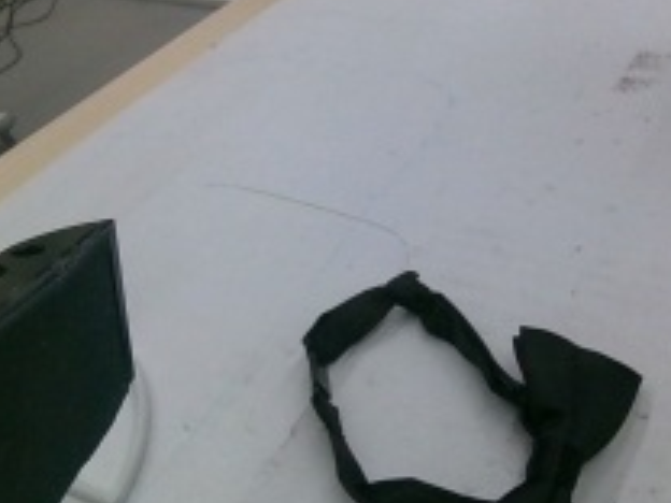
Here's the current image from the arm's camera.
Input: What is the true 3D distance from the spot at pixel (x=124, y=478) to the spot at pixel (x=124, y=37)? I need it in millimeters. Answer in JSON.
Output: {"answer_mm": 2089}
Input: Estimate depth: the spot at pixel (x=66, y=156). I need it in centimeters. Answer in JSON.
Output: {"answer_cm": 42.9}
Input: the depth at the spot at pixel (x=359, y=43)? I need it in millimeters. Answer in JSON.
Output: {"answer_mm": 479}
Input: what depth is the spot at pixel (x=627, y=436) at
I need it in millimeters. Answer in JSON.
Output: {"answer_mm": 236}
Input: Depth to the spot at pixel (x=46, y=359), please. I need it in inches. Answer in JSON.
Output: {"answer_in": 2.9}
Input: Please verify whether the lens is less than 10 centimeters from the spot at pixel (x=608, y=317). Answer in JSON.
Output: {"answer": false}
